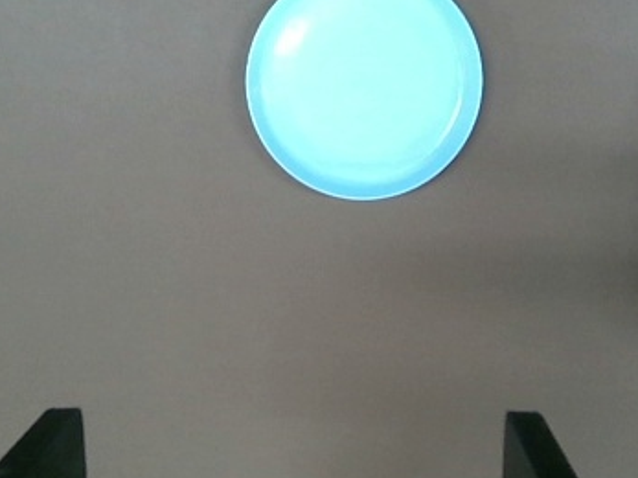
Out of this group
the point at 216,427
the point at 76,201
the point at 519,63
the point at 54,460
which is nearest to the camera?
the point at 54,460

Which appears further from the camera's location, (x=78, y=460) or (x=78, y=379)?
(x=78, y=379)

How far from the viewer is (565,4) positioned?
1.798 feet

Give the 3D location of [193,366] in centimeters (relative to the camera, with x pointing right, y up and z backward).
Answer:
(-10.8, -11.0, -63.5)

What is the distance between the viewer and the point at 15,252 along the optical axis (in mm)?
619

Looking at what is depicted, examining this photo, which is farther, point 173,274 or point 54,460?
point 173,274

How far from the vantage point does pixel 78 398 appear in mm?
647

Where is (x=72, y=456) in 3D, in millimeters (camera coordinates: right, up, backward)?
(-51, -45, -153)

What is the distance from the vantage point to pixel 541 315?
60.7 centimetres

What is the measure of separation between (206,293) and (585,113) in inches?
13.76

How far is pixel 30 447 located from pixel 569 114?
52.0cm

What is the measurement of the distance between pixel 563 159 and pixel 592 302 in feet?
0.413

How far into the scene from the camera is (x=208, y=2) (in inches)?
22.16

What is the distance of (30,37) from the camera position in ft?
1.893

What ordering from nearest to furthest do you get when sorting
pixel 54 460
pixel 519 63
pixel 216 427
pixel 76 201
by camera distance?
pixel 54 460 < pixel 519 63 < pixel 76 201 < pixel 216 427

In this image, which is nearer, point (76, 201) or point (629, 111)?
point (629, 111)

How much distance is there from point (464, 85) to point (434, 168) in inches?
2.74

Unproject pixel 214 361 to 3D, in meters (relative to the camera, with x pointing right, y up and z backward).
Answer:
(-0.091, -0.105, -0.632)

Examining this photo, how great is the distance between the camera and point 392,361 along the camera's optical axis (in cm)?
62.3

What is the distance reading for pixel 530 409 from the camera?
62.6 cm

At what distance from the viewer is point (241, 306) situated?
62.0 centimetres

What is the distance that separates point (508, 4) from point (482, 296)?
0.242 m

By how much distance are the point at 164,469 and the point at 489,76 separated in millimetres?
446
